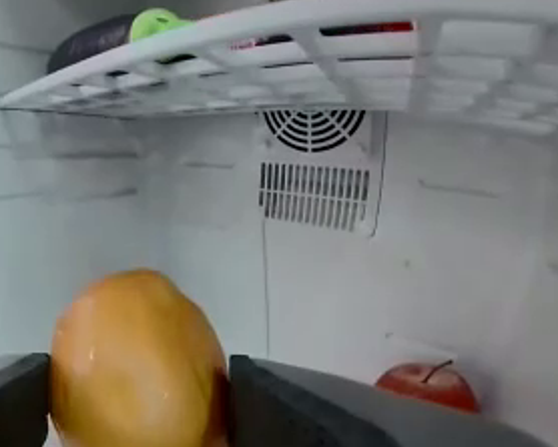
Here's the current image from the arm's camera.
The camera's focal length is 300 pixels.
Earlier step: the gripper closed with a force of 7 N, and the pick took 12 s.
(1) Can you see whether the point at (75, 379) or the point at (336, 287) is farther from the camera? Answer in JSON.
Solution: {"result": "point at (336, 287)"}
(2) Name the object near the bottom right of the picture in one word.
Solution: Apple
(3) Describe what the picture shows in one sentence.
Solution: A gripper holds an orange-yellow round fruit inside a white refrigerator, with a red apple at the lower right, a vent on the back wall, and a dark purple item and a bright green item on the rack above.
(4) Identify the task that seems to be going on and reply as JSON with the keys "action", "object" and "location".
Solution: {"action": "moving a held item", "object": "orange-yellow round fruit", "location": "inside a refrigerator"}
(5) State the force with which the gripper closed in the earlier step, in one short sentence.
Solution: The gripper closed with a force of 7 N.
